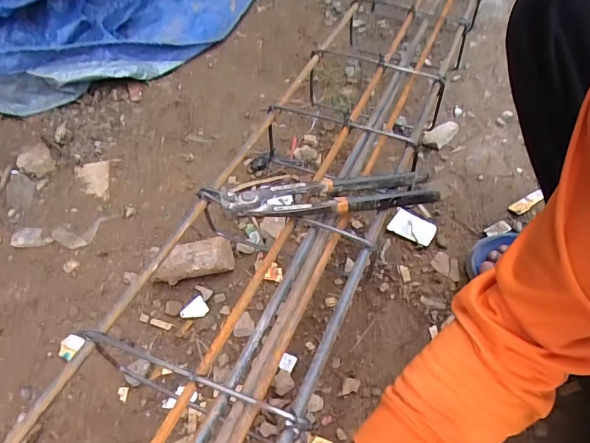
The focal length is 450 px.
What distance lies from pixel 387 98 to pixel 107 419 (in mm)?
525

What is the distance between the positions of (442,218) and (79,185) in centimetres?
59.4

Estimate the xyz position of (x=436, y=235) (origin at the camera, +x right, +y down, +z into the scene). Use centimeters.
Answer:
(22.2, 2.2, 69.5)

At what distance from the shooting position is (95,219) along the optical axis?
70.7 cm

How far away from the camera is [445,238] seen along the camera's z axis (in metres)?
0.694

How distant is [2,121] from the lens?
85.1 centimetres

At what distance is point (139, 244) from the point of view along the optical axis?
68.7 cm

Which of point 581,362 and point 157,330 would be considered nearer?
point 581,362

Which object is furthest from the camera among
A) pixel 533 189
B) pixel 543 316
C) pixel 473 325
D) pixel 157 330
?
pixel 533 189

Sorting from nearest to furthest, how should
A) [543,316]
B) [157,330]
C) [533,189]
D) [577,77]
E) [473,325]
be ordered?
[543,316], [473,325], [577,77], [157,330], [533,189]

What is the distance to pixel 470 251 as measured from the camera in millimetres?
650

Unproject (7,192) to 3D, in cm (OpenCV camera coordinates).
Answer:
(-46.8, -4.7, 74.8)

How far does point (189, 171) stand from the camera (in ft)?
2.547

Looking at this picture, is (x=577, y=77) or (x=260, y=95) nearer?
(x=577, y=77)

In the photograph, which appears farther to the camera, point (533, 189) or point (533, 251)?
point (533, 189)

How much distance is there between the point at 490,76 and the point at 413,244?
49.9 centimetres

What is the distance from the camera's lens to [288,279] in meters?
0.403

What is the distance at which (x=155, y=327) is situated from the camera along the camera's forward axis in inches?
23.74

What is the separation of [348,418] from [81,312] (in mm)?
376

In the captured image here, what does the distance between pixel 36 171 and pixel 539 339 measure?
2.547 feet

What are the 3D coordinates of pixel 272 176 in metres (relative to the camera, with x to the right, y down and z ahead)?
(-0.038, -0.078, 0.780)

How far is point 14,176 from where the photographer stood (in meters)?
0.767

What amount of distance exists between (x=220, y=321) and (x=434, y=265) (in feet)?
1.055
